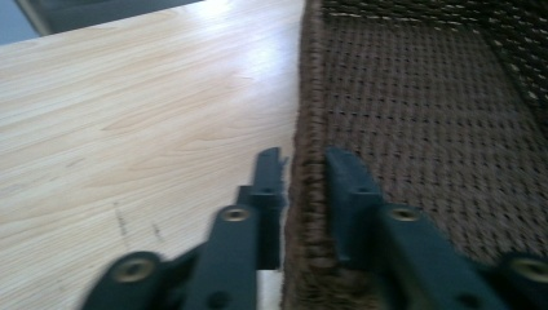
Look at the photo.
depth of the worktop seen at (128, 116): 10.5 inches.
distance camera to pixel (87, 233): 7.8 inches.
depth at pixel (9, 189): 8.5 inches.
camera range to pixel (116, 253): 7.6 inches.
